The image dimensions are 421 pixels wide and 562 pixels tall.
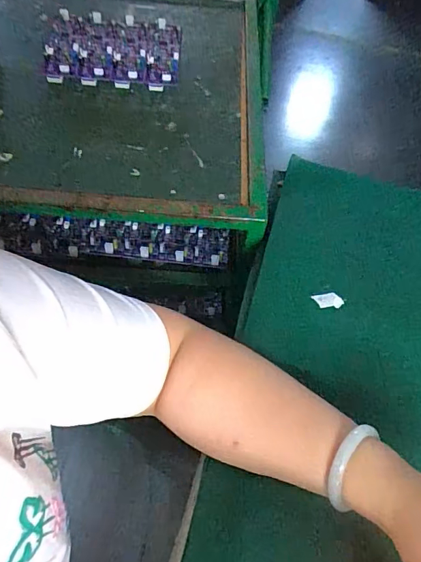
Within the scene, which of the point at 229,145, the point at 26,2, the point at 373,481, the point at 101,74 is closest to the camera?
the point at 373,481

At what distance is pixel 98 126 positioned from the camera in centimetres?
59.1

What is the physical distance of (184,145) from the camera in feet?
1.852

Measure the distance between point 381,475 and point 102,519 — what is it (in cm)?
33.0

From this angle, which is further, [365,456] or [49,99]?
[49,99]

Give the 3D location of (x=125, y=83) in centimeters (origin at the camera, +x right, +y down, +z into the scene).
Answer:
(-12.5, -28.8, 62.5)

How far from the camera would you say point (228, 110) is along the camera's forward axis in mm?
611

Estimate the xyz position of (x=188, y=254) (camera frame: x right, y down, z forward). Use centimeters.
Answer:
(-3.0, -3.7, 59.3)

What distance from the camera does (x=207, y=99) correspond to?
0.627 m

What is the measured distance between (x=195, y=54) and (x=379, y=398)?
0.591 m

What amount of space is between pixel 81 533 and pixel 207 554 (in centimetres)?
19.6

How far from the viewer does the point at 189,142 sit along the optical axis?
22.32 inches

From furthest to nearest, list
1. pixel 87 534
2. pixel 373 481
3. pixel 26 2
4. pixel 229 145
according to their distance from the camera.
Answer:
pixel 26 2
pixel 229 145
pixel 87 534
pixel 373 481

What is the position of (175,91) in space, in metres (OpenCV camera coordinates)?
(-0.052, -0.278, 0.629)

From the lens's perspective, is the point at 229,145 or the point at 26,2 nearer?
the point at 229,145

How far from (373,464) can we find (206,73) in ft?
1.957

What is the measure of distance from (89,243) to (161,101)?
0.228 m

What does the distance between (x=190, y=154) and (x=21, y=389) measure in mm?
388

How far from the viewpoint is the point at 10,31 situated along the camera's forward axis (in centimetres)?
69.0

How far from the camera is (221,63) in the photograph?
0.684 metres

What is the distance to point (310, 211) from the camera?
52.8 centimetres

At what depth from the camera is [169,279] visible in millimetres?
625
